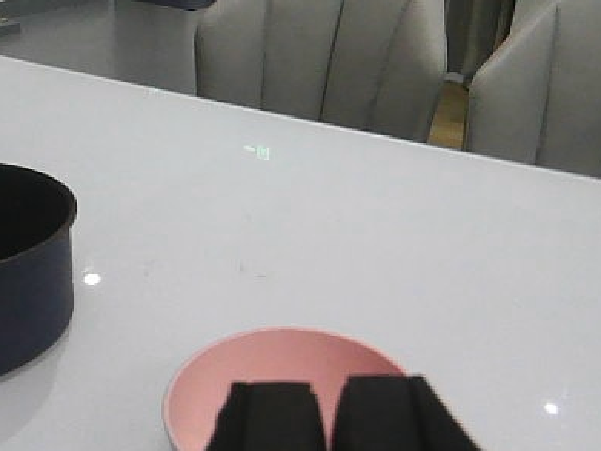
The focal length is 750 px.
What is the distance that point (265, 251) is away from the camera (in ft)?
2.136

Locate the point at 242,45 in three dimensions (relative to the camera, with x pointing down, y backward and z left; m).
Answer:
(-0.340, -1.436, 0.110)

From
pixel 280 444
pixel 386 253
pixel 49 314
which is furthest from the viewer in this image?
pixel 386 253

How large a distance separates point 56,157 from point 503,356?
51.0 centimetres

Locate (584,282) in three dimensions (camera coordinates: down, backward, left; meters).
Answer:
(0.049, -0.648, -0.244)

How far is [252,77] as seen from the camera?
146.6cm

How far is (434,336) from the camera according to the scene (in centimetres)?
55.6

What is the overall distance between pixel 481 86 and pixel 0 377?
94.7 centimetres

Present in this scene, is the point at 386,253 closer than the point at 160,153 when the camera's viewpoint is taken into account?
Yes

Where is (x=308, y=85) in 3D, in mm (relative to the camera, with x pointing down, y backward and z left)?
(-273, -1476, -15)

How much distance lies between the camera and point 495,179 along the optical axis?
843 millimetres

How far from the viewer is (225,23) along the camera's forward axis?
4.625 ft

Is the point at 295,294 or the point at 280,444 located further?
the point at 295,294

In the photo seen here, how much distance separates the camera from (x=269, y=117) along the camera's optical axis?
3.216 ft

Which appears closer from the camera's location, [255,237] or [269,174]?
[255,237]

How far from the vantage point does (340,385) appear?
44.0 centimetres

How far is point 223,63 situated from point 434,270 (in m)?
0.891

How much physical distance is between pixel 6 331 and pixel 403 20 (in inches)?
41.46

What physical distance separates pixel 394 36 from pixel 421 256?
2.588 feet

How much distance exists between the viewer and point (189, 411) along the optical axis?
0.398 meters

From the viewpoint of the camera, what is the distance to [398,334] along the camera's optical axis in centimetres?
55.4

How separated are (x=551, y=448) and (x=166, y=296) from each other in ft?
0.951

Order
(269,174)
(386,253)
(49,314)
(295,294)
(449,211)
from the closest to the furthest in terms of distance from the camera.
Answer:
(49,314) < (295,294) < (386,253) < (449,211) < (269,174)
